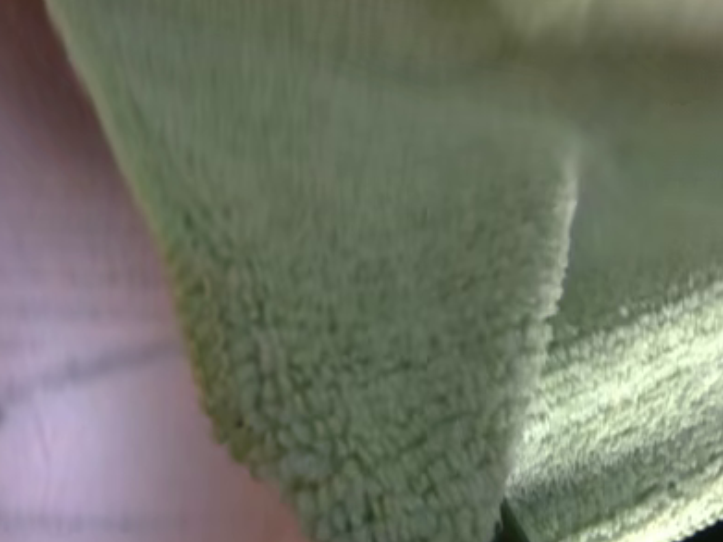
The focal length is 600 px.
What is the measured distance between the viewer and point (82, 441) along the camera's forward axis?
0.584 ft

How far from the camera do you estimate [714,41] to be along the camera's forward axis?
0.223m

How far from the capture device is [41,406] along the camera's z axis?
0.168 meters

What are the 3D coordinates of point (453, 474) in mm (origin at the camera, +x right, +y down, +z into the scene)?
(12, 26, 77)

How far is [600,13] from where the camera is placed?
19.1 centimetres

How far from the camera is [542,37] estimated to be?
0.603 ft

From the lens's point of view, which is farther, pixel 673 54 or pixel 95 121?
pixel 673 54

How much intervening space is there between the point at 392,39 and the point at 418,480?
0.121 metres

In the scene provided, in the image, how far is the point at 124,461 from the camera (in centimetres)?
18.7

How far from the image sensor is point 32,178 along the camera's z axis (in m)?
0.145

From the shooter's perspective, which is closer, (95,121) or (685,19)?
(95,121)

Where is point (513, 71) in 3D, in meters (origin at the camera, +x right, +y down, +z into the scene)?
(0.047, -0.061, 0.181)

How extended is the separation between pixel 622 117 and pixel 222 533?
20.7 cm

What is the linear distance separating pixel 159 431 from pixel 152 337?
3.3 cm

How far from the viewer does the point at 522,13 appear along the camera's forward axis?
17.7cm

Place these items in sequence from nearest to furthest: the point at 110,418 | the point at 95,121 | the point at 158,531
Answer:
the point at 95,121
the point at 110,418
the point at 158,531

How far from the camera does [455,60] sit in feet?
0.554

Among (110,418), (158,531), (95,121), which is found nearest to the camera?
(95,121)

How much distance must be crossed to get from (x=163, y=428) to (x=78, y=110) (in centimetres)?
9.5

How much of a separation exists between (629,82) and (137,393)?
0.637 feet

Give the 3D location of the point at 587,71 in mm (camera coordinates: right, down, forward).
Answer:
(77, -68, 197)

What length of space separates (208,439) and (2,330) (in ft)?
0.225

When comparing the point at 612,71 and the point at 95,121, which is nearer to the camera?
the point at 95,121
